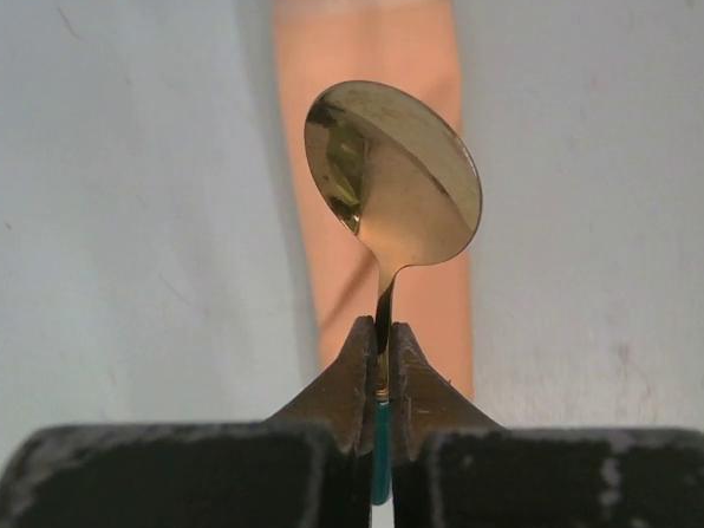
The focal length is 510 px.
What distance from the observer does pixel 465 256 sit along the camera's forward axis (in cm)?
27.8

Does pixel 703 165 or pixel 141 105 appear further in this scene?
pixel 141 105

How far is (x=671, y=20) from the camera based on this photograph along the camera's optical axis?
0.784ft

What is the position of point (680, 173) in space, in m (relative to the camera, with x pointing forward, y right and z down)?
(0.256, 0.175, -0.049)

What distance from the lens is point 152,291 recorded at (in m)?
0.314

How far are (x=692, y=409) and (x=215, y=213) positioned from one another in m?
0.307

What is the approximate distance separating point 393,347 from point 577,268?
7.81 inches

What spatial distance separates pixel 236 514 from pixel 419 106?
0.123 meters

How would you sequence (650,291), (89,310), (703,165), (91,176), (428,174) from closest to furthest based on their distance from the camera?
1. (428,174)
2. (703,165)
3. (650,291)
4. (91,176)
5. (89,310)

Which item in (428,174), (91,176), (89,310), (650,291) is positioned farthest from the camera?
(89,310)

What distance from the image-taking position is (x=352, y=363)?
10.7 cm

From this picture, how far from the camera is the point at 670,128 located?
25.1cm

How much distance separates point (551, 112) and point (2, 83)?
29.6 centimetres

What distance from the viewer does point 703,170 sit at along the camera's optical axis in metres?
0.254

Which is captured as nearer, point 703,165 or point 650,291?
point 703,165

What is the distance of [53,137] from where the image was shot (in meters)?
0.297

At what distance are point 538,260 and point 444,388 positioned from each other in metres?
0.207

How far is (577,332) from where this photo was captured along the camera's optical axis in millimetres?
285

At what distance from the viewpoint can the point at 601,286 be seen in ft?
0.908

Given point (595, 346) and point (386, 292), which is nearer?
point (386, 292)

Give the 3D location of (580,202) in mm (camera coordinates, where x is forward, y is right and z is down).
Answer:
(267, 125, -33)

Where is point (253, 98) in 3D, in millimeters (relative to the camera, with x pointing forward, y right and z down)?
(277, -52, -88)
